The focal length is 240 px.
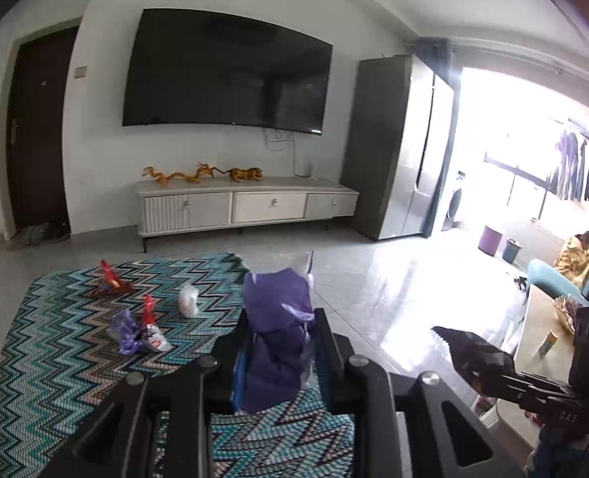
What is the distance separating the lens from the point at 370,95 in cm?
191.3

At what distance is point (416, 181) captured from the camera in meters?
2.094

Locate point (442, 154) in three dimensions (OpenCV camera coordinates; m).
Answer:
(1.602, -0.925, 2.176)

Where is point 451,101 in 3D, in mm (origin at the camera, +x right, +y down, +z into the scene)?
(1704, -1500, 1914)

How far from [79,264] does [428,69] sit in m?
3.126

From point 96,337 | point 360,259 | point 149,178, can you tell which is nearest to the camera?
point 96,337

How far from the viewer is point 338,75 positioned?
6.157 ft

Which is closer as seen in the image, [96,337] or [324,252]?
[96,337]

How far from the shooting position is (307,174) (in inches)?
86.32

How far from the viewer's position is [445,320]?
124.0 centimetres

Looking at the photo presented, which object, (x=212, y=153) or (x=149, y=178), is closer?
(x=149, y=178)

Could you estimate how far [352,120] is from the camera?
7.094 ft

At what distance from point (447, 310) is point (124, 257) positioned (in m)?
2.126

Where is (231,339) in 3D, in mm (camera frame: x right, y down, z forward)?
(-24, 39, 86)

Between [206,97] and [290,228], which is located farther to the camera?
[290,228]

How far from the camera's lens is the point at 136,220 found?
4.960ft

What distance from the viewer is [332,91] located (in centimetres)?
192.9

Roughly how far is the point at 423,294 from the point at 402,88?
1.649 m

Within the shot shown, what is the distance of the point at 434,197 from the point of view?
2439mm

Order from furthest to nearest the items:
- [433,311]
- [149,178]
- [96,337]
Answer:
1. [149,178]
2. [433,311]
3. [96,337]

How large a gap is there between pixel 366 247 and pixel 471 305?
3.348ft

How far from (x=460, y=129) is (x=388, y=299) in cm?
225.3

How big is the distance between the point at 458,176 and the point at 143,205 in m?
3.502
